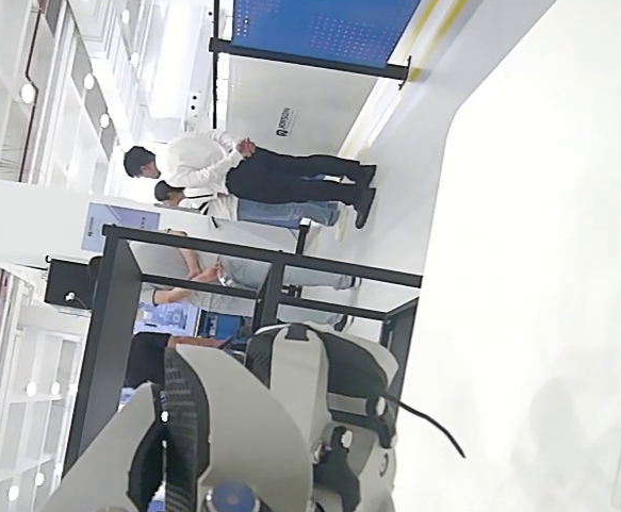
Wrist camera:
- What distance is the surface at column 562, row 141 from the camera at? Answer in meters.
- 0.477 m.
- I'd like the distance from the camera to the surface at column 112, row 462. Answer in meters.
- 0.099 m.
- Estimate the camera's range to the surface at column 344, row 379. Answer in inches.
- 10.5 in.
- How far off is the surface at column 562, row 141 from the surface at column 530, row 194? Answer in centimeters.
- 5.2 cm.
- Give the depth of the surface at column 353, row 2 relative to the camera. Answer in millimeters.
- 3314 mm.
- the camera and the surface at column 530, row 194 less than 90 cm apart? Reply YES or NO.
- YES.
